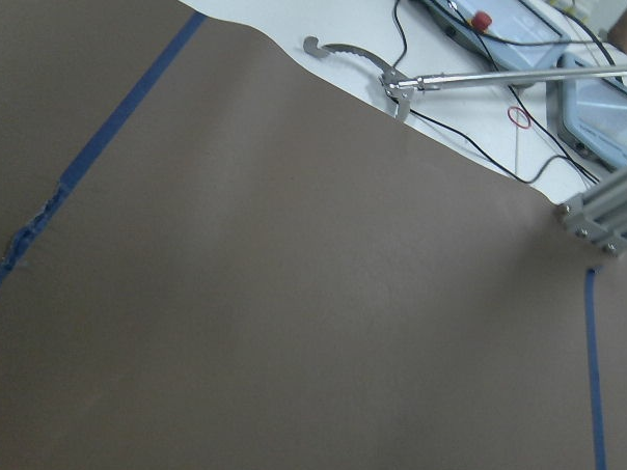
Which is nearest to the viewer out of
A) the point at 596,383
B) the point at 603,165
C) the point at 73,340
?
the point at 73,340

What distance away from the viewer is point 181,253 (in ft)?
0.94

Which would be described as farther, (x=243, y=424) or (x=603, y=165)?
(x=603, y=165)

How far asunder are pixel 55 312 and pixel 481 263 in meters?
0.30

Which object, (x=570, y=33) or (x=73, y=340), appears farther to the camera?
(x=570, y=33)

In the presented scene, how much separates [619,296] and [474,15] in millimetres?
480

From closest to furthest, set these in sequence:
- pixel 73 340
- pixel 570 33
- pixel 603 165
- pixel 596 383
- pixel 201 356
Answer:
pixel 73 340, pixel 201 356, pixel 596 383, pixel 603 165, pixel 570 33

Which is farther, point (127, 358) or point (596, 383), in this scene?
point (596, 383)

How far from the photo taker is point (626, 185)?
0.39 metres

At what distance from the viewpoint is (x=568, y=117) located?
0.71 metres

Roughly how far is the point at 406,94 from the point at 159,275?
42.3cm

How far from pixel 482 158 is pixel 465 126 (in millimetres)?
52

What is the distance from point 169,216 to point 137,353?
0.09m

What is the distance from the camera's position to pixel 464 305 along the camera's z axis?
0.35 metres

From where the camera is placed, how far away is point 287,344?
0.936ft

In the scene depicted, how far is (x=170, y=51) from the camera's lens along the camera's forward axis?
360 mm

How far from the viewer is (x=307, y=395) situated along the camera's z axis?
27.6 centimetres

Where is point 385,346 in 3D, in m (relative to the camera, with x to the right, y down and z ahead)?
(0.046, 0.071, 0.310)

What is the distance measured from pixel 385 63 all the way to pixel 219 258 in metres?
0.42

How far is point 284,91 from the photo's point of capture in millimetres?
387

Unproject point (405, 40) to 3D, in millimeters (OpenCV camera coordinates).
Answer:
(131, -277, 689)

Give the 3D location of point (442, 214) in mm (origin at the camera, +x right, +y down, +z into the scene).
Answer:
(105, -17, 390)

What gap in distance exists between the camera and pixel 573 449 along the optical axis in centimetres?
32.8
